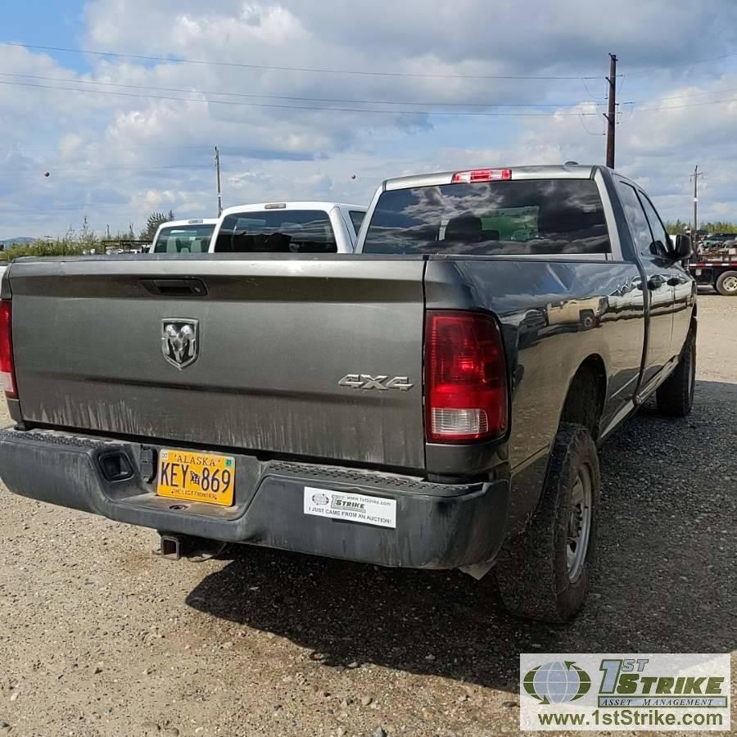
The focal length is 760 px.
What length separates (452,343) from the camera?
2.33m

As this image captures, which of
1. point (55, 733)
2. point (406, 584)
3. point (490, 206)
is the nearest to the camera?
point (55, 733)

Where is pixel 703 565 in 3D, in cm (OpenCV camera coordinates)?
(167, 98, 380)

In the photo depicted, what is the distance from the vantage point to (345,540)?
8.09 ft

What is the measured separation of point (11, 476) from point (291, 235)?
607 centimetres

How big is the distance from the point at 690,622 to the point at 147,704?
2.21m

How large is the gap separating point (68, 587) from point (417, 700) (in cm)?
186

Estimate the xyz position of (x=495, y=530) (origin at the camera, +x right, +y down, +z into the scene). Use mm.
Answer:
(408, 519, 2449)

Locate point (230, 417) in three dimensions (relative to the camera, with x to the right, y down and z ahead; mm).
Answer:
(-491, 174, 2721)

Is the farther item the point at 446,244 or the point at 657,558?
the point at 446,244

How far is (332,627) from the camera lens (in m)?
3.25

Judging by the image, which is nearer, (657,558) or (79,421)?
(79,421)

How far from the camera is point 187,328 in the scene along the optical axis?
2734 millimetres

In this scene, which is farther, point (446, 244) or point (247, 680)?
point (446, 244)

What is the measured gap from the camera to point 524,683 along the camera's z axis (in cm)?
284

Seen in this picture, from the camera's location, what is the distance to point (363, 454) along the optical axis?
251cm

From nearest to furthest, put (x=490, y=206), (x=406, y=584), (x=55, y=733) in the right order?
(x=55, y=733) < (x=406, y=584) < (x=490, y=206)

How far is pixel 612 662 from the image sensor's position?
297 centimetres

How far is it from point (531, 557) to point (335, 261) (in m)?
1.38

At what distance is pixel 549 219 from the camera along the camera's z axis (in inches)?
174

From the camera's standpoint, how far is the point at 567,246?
4.35m

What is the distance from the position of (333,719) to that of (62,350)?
1722 millimetres

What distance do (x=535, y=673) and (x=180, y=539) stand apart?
144 centimetres
